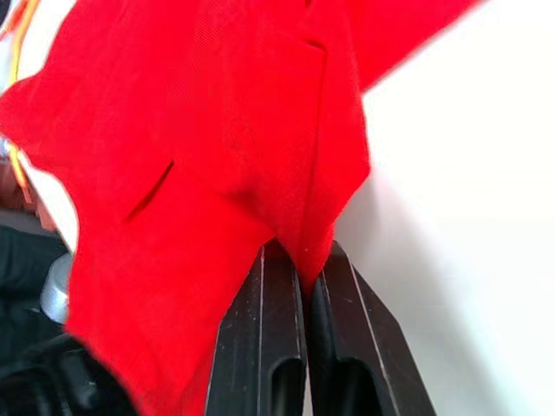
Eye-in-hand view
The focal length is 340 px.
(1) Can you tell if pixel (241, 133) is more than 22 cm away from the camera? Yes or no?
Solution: no
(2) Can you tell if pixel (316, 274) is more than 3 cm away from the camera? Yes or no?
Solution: yes
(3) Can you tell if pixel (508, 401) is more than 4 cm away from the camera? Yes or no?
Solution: yes
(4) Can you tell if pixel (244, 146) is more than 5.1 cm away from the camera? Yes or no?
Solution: yes
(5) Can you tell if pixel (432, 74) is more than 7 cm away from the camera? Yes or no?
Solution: yes
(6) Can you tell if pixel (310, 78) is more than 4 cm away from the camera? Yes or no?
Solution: yes
